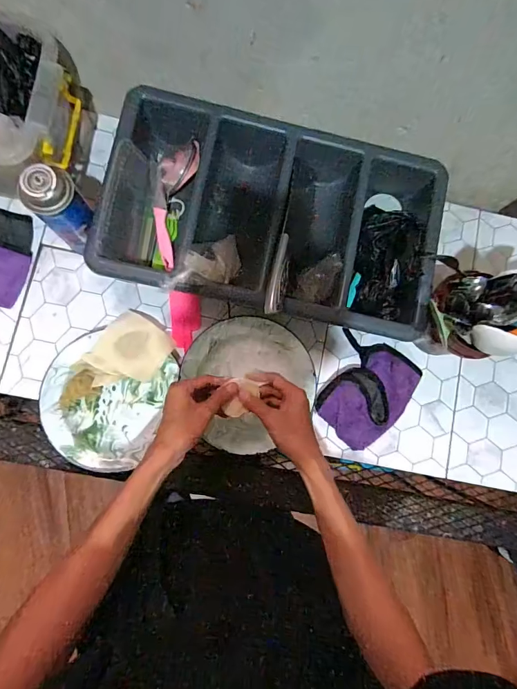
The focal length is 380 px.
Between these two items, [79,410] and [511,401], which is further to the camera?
[511,401]

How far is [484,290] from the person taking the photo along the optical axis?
535mm

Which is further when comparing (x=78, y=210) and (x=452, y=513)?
(x=452, y=513)

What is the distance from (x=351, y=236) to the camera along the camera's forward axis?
0.589 m

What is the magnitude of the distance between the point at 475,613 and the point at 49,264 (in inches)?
70.90

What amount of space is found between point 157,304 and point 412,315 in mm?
414

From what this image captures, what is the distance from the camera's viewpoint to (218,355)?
632 millimetres

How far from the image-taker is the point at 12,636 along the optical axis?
1.041 feet

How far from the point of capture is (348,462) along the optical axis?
2.145ft

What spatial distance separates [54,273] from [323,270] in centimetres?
44.5

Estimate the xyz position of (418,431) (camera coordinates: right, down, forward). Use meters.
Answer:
(0.279, 0.152, 0.667)

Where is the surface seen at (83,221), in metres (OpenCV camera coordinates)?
(-0.251, -0.177, 0.550)

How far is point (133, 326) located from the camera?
0.603m

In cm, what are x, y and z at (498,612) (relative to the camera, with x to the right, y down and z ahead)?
(89.9, 100.2, 143.2)

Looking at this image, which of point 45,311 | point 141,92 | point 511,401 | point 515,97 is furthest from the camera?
point 511,401

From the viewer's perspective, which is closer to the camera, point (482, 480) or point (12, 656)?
point (12, 656)

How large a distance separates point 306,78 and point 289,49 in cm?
4.1

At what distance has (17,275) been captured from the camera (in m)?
0.624

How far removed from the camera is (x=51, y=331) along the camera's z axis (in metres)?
0.622

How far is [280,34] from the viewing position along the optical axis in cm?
49.9

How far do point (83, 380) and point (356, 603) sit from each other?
46.5 cm

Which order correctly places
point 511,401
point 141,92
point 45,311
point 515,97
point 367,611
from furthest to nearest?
1. point 511,401
2. point 45,311
3. point 141,92
4. point 515,97
5. point 367,611

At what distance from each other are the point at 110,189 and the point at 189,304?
0.208 m
